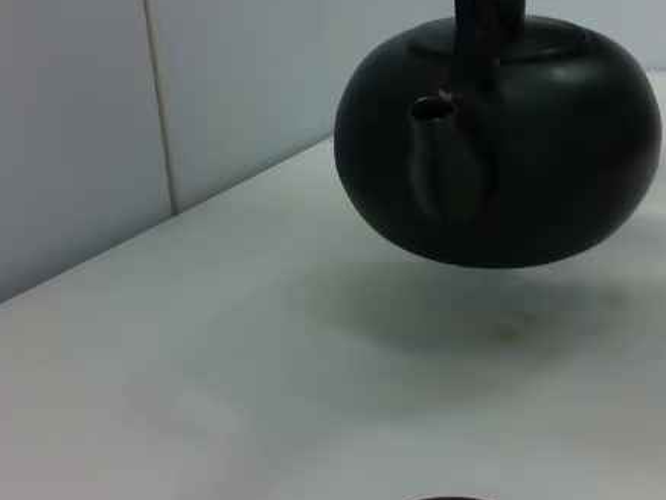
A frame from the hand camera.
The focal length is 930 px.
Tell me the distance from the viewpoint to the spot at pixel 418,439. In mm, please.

335 millimetres or so.

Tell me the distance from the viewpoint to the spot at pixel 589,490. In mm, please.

305 millimetres or so.

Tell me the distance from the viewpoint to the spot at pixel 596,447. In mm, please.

325 millimetres or so.

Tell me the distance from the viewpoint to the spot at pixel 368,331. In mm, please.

409 millimetres or so.

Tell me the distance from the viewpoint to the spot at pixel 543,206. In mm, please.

330 millimetres or so.

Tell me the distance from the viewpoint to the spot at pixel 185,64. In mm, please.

541 millimetres or so.

